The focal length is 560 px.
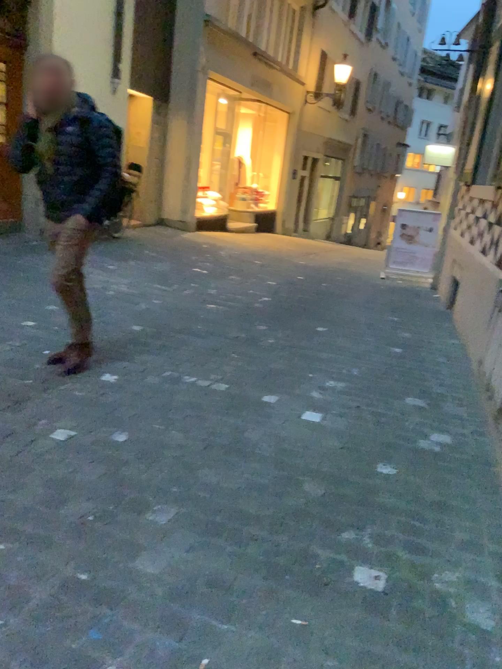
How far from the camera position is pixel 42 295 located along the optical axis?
4664 mm

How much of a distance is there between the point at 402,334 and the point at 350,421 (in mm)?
2026

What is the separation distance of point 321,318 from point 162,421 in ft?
8.24

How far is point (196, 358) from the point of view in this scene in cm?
366

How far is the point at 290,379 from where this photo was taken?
3.46 meters

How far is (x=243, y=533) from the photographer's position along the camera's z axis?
197cm

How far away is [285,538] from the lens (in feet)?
6.42

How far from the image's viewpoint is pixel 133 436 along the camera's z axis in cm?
258

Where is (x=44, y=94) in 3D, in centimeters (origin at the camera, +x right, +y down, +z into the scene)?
(-107, -121, 289)

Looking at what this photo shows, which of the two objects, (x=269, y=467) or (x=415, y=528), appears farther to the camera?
(x=269, y=467)

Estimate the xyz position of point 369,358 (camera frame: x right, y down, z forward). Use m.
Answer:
(0.85, 0.22, 4.01)

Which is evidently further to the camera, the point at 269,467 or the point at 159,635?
the point at 269,467

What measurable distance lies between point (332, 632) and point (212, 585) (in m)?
0.38

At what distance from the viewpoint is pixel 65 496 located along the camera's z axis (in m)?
2.08

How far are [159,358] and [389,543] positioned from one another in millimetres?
2020

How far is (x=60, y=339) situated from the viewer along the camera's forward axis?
12.2 feet

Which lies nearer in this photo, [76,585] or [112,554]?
[76,585]

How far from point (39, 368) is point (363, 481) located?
6.43ft

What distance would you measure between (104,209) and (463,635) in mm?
2587

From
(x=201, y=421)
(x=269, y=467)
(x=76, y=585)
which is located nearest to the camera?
(x=76, y=585)

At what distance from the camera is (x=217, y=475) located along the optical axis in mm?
2328

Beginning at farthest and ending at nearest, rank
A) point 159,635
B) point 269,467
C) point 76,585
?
point 269,467, point 76,585, point 159,635

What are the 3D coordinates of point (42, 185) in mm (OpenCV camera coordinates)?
(-1143, -778, 3055)
